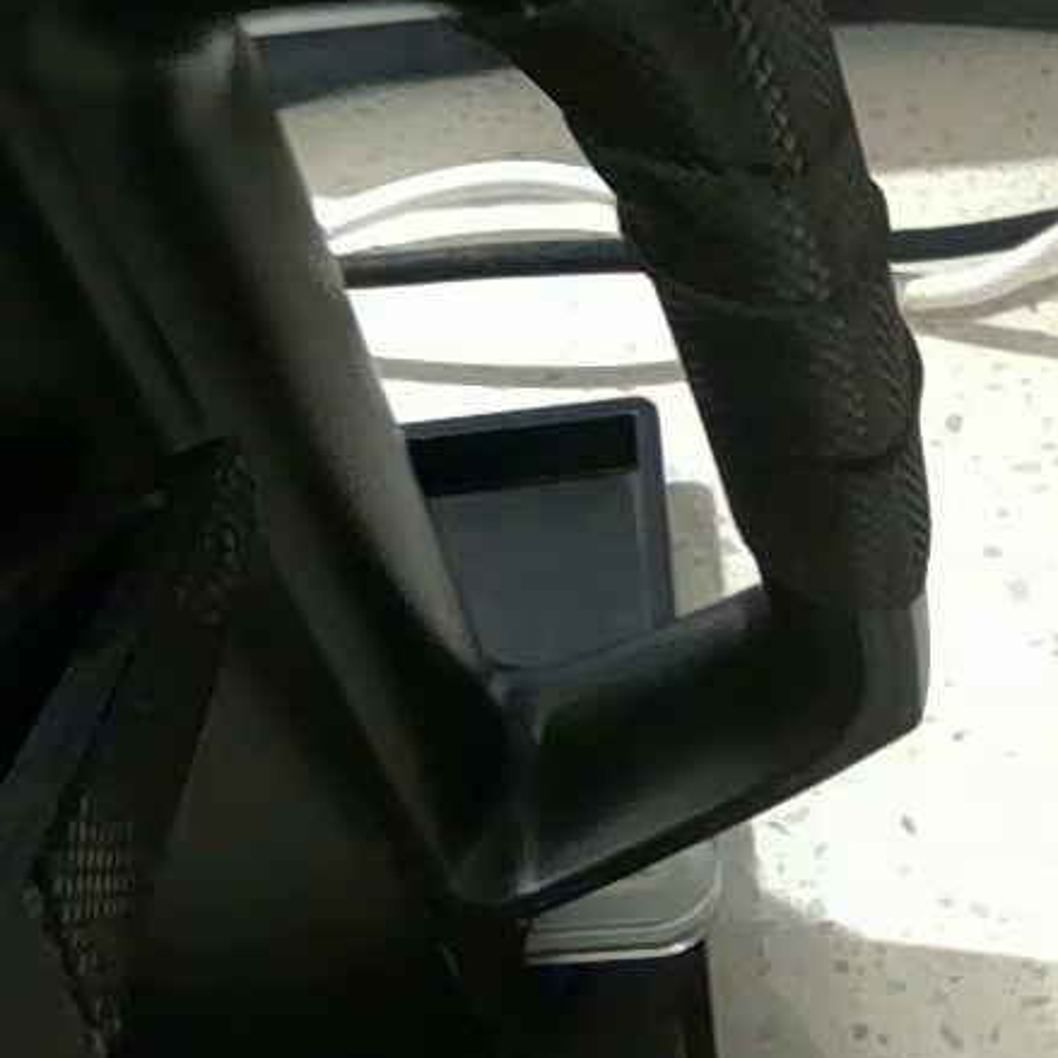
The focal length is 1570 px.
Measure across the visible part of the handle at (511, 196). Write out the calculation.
Physical size ≈ 5.9 cm
Opposite edges: (148, 393), (826, 26)
Size in the image = √((826 - 148)² + (393 - 26)²) = 771 px
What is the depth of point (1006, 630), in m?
0.28
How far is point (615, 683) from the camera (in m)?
0.19
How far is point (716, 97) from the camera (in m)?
0.11
